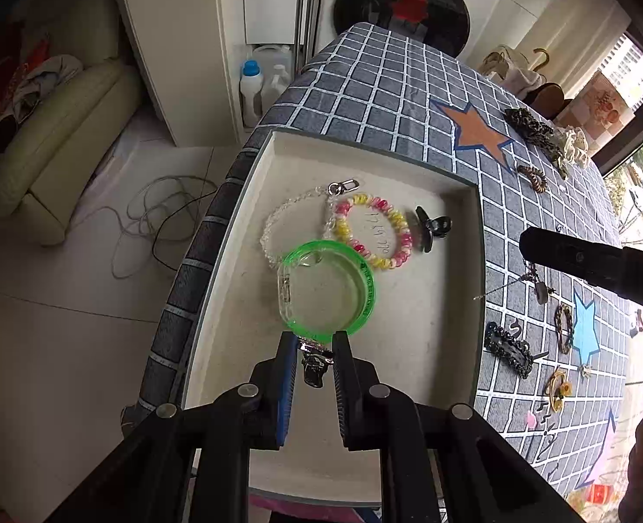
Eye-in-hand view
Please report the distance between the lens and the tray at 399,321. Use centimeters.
21.1
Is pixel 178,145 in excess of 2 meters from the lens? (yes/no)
No
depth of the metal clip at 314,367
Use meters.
0.130
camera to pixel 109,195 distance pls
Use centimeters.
80.1
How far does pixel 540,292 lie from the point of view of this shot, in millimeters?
113
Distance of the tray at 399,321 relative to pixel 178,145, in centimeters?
106.8
